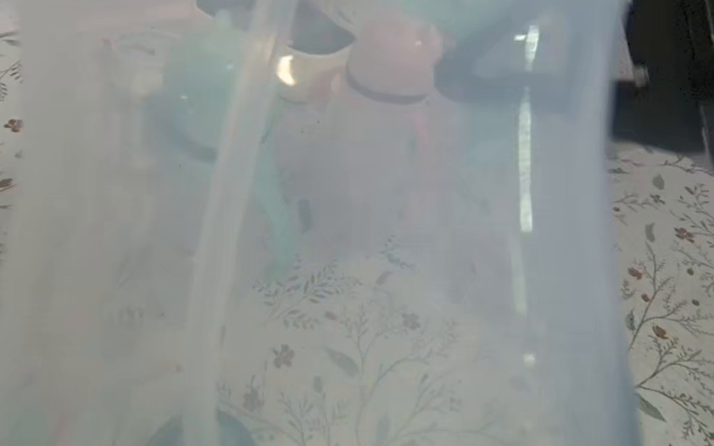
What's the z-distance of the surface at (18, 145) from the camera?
43.3 cm
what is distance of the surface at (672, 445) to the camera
41.0 cm
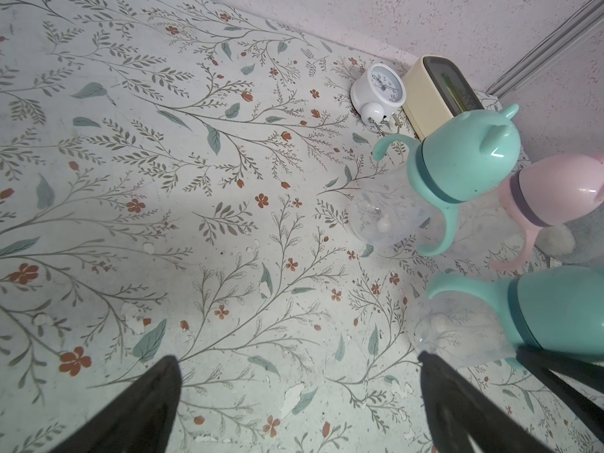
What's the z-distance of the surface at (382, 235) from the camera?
30.7 cm
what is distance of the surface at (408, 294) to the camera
32.3 cm
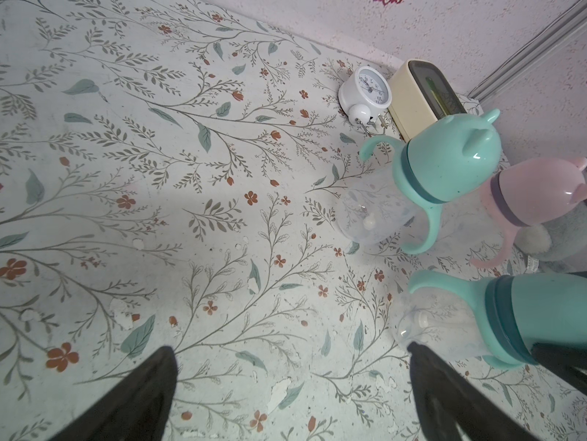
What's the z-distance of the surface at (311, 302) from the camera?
27.5 cm
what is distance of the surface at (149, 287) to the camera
22.3 cm
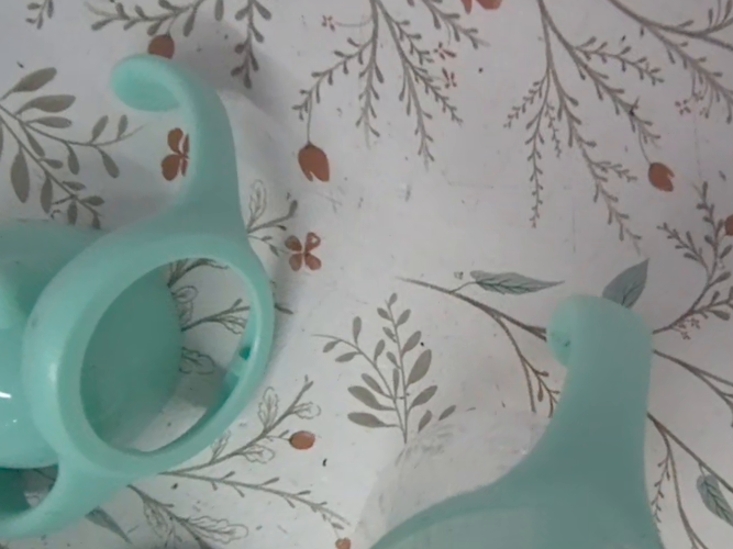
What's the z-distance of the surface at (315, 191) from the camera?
24.6 cm
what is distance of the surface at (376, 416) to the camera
23.9 cm
